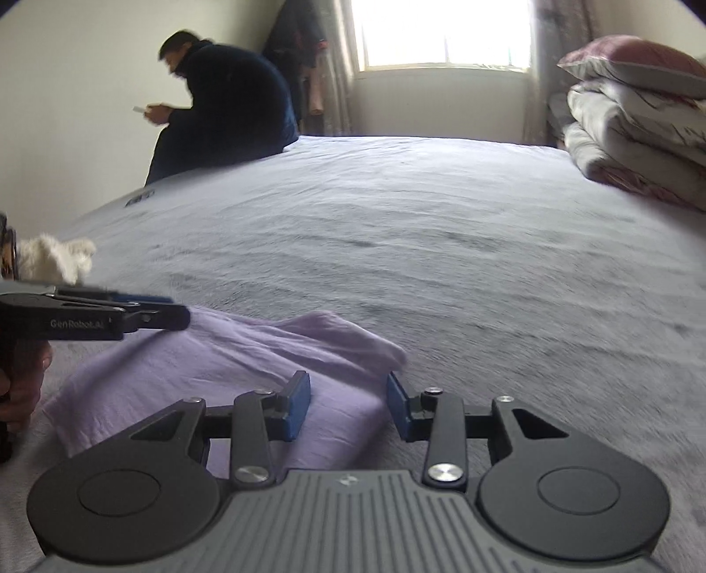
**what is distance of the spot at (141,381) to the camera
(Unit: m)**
approx. 0.164 metres

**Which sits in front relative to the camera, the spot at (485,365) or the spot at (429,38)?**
the spot at (485,365)

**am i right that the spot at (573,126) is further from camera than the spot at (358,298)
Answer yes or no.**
yes

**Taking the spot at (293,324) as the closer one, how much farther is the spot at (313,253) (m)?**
approx. 0.133 metres

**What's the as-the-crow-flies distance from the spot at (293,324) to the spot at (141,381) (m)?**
approx. 0.107 metres

